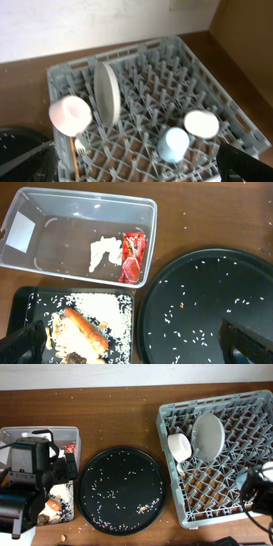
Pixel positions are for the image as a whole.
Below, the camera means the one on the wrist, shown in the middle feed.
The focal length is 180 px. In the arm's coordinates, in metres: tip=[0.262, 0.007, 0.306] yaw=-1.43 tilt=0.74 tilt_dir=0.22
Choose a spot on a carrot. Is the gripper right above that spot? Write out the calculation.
Carrot: pixel (86, 330)
Where the gripper would land: (143, 320)
Gap right in the image ~ -0.119 m
Gap up in the image ~ -0.022 m
Image right, in the arm's axes = (cos(yaw), sin(yaw)) = (cos(-1.43), sin(-1.43)) = (0.140, -0.990)
Image up, in the arm's axes = (-sin(yaw), cos(yaw)) = (0.990, 0.140)
Move = gap right * image right + gap up * image up = -0.119 * (0.140, -0.990) + (-0.022) * (0.990, 0.140) = (-0.038, 0.115) m
Goal = tip + move = (0.262, 0.007) + (-0.038, 0.115) = (0.224, 0.122) m
Length of the move = sqrt((-0.038)**2 + 0.115**2) = 0.121 m
Lined up (within 0.02 m)? 0.121 >= 0.02, so no
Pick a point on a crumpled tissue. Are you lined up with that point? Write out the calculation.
Crumpled tissue: pixel (101, 254)
Where the gripper would land: (143, 320)
Gap right in the image ~ -0.103 m
Gap up in the image ~ 0.157 m
Image right, in the arm's axes = (cos(yaw), sin(yaw)) = (cos(-1.43), sin(-1.43)) = (0.140, -0.990)
Image up, in the arm's axes = (-sin(yaw), cos(yaw)) = (0.990, 0.140)
Move = gap right * image right + gap up * image up = -0.103 * (0.140, -0.990) + 0.157 * (0.990, 0.140) = (0.141, 0.124) m
Goal = tip + move = (0.262, 0.007) + (0.141, 0.124) = (0.403, 0.131) m
Length of the move = sqrt(0.141**2 + 0.124**2) = 0.188 m
Lined up (within 0.02 m)? 0.188 >= 0.02, so no
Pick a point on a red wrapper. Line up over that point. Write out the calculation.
Red wrapper: pixel (133, 258)
Where the gripper would land: (143, 320)
Gap right in the image ~ -0.024 m
Gap up in the image ~ 0.138 m
Image right, in the arm's axes = (cos(yaw), sin(yaw)) = (cos(-1.43), sin(-1.43)) = (0.140, -0.990)
Image up, in the arm's axes = (-sin(yaw), cos(yaw)) = (0.990, 0.140)
Move = gap right * image right + gap up * image up = -0.024 * (0.140, -0.990) + 0.138 * (0.990, 0.140) = (0.133, 0.043) m
Goal = tip + move = (0.262, 0.007) + (0.133, 0.043) = (0.395, 0.050) m
Length of the move = sqrt(0.133**2 + 0.043**2) = 0.140 m
Already lined up (within 0.02 m)? 0.140 >= 0.02, so no
